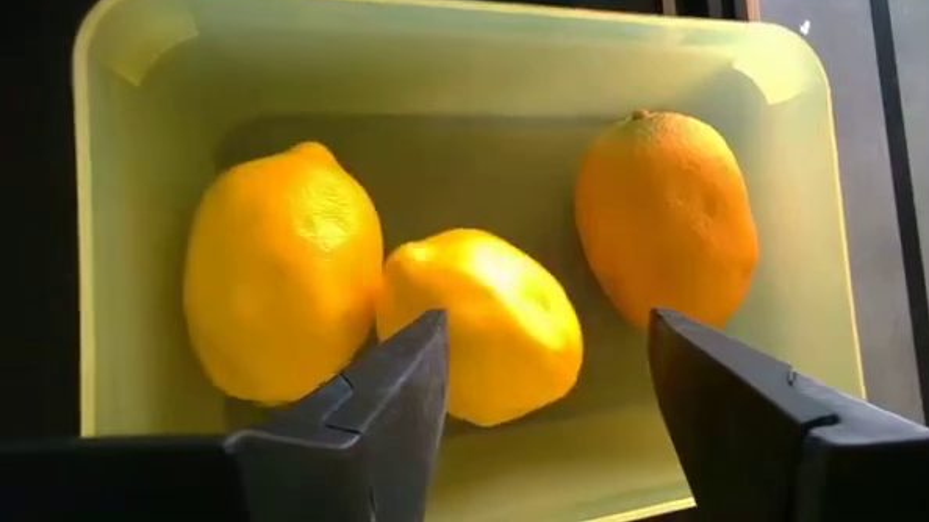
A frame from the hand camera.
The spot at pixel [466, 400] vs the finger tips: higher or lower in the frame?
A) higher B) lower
B
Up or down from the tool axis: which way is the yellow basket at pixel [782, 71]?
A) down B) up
B
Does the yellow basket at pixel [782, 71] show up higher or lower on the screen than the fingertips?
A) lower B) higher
B
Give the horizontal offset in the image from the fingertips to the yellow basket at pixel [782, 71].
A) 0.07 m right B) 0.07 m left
A
